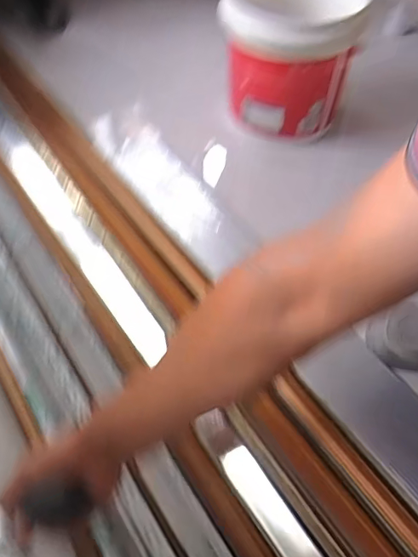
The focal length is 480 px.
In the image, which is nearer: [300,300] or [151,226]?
[300,300]

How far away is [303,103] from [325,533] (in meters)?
0.72

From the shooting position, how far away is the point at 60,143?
0.93 metres

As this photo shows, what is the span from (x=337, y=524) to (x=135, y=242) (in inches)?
19.22

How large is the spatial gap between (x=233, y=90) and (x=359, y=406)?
2.021 ft

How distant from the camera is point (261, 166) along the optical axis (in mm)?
1039

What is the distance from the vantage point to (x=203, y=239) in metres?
0.80

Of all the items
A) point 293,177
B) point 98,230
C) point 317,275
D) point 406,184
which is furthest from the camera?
point 293,177

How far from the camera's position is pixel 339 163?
101.2 cm

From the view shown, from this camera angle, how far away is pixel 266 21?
0.77 metres

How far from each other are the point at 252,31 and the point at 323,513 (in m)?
0.73

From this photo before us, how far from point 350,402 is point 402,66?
69.4 centimetres

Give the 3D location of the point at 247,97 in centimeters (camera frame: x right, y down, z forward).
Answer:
(7.3, -34.9, 91.2)

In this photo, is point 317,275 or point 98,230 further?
point 98,230

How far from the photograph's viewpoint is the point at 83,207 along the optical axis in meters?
0.81

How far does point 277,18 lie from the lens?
2.497 feet

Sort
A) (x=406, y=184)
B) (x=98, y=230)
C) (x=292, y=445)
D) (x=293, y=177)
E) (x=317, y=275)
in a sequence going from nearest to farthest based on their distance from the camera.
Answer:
(x=406, y=184) → (x=317, y=275) → (x=292, y=445) → (x=98, y=230) → (x=293, y=177)

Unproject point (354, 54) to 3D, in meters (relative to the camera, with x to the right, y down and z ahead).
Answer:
(0.269, -0.415, 0.876)

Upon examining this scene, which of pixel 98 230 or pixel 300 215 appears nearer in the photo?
pixel 98 230

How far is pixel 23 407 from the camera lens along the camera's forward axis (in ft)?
2.07

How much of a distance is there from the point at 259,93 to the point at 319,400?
573 millimetres

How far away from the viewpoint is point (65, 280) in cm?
70.4

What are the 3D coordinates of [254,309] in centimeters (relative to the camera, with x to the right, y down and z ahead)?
(3.4, 2.3, 37.1)
